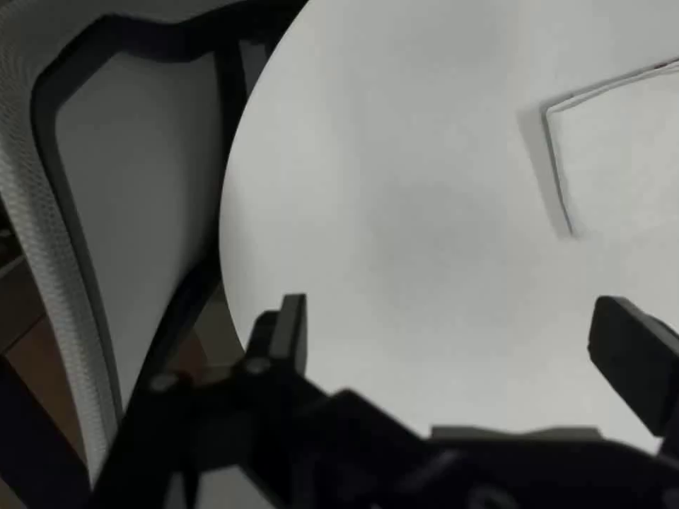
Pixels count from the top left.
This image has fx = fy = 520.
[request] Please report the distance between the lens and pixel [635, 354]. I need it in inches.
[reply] ~5.4 in
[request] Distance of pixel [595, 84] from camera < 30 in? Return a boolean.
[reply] True
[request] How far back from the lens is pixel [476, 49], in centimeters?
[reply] ~47.5 cm
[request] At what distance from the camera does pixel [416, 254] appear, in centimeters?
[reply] ~59.1 cm
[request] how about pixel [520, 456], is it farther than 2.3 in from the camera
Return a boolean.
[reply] True
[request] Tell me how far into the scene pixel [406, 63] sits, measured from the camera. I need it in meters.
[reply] ~0.494 m
